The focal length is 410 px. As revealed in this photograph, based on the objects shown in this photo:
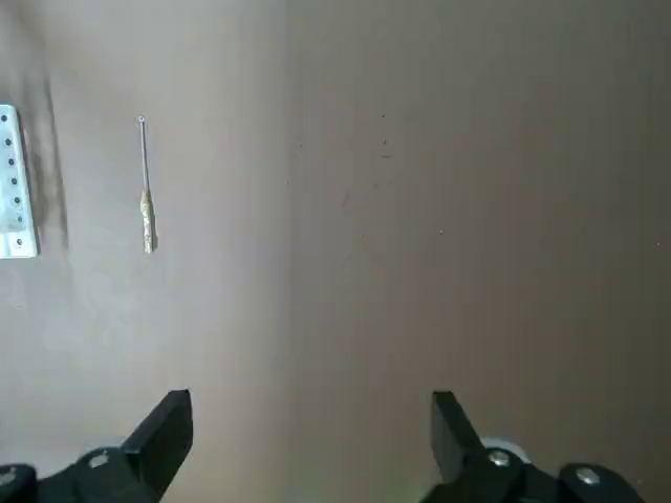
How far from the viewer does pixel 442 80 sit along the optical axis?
554 millimetres

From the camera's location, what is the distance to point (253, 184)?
0.59 metres

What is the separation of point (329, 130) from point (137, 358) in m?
0.46

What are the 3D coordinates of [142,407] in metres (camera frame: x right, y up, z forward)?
(-0.314, -0.248, 0.649)

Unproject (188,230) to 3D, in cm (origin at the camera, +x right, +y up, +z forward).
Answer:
(-22.0, 3.5, 60.0)

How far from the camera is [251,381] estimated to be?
63.6 cm

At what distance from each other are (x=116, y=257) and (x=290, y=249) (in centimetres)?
26.5

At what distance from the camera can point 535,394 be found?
624 mm

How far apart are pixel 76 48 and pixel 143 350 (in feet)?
1.47

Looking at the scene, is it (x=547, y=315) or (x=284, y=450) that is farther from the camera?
(x=284, y=450)

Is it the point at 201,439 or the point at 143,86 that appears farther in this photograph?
the point at 201,439

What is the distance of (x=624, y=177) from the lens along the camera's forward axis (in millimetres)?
567

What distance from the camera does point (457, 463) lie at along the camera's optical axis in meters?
0.11

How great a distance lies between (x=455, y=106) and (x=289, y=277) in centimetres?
33.8

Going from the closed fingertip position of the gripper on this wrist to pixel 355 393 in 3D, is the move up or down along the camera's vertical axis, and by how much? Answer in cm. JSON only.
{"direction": "down", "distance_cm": 16.5}

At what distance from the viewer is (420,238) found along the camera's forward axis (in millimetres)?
591

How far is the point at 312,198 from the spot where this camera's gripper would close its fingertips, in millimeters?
452

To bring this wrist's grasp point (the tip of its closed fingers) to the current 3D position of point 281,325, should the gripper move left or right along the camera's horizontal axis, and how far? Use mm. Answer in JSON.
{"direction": "left", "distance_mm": 76}

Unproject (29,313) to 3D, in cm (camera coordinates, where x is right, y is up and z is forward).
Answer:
(-48.0, -9.5, 62.9)

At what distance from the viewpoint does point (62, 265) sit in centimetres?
61.5

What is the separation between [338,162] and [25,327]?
0.55 metres

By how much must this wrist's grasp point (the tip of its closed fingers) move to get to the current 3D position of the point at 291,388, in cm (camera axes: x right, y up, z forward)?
(-6.2, -15.7, 48.0)

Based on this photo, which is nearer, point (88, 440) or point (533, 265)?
point (533, 265)

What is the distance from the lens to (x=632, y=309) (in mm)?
597

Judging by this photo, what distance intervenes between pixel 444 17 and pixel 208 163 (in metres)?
0.38
